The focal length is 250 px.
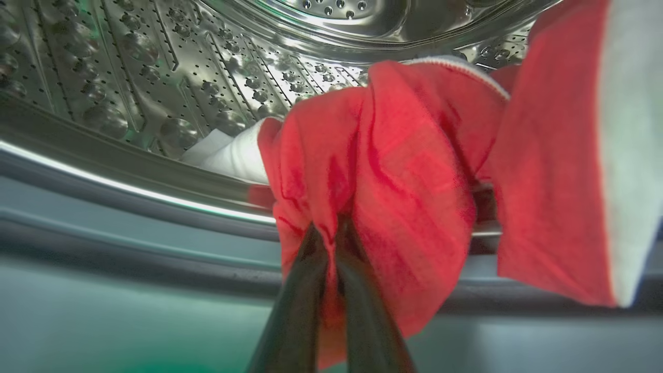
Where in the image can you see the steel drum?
(156, 62)

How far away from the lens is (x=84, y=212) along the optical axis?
96 mm

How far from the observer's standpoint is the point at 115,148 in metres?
0.11

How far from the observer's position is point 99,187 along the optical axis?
0.330 ft

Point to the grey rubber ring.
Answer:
(103, 233)

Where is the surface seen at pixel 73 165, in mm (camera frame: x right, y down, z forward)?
(-104, -14, 97)

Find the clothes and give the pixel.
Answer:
[414,156]

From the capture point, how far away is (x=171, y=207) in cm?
11.1

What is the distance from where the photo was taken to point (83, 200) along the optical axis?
10.1 cm

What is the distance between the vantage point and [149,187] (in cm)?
10.8

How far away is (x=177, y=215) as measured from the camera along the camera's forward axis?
112 millimetres

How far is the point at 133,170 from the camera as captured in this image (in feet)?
0.36

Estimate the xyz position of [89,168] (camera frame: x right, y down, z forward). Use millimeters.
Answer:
(-100, -13, 100)
